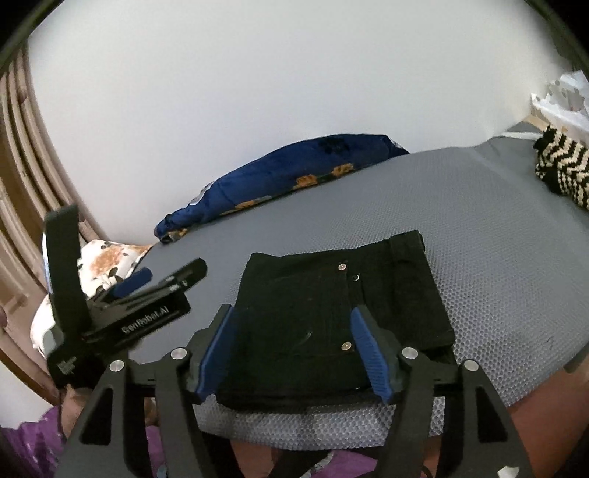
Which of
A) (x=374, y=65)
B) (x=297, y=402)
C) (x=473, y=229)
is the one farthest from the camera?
(x=374, y=65)

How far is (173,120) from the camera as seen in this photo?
480mm

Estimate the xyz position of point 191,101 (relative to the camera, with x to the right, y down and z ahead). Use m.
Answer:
(-0.262, -0.368, 0.451)

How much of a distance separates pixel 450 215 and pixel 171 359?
0.311 meters

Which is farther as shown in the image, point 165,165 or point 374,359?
point 165,165

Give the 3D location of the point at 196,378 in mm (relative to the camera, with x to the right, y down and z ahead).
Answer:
(-33, 45, 62)

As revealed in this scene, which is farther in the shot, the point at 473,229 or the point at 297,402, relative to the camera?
the point at 473,229

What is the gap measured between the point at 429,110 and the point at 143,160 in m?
0.808

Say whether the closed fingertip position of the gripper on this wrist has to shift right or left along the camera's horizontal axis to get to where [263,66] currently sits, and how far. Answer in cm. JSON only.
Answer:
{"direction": "left", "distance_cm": 7.0}

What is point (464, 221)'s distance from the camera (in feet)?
0.718

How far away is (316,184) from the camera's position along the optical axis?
17.79 inches

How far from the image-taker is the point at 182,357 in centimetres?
6.9

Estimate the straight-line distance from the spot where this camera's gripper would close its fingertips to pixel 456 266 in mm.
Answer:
167

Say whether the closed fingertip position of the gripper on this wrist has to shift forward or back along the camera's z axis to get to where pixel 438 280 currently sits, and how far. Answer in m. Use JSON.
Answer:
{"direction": "forward", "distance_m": 0.047}

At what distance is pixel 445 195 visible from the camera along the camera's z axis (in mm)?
273

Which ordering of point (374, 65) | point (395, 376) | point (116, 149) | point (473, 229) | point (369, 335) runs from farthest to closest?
point (116, 149) → point (374, 65) → point (473, 229) → point (369, 335) → point (395, 376)

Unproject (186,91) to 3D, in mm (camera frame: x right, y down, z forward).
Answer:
(-273, -393, 434)

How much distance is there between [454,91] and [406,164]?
0.925ft

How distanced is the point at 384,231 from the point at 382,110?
34.3 cm

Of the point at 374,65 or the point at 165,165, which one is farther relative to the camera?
the point at 165,165

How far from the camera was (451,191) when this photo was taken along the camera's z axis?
27.6 cm

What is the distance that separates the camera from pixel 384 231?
0.860ft

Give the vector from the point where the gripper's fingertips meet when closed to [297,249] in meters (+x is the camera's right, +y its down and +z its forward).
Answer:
(0.004, -0.030, 0.170)

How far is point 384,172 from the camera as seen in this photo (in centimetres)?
39.4

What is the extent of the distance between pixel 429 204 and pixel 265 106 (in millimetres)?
411

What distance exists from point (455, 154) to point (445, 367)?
486 mm

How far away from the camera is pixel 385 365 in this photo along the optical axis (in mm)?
68
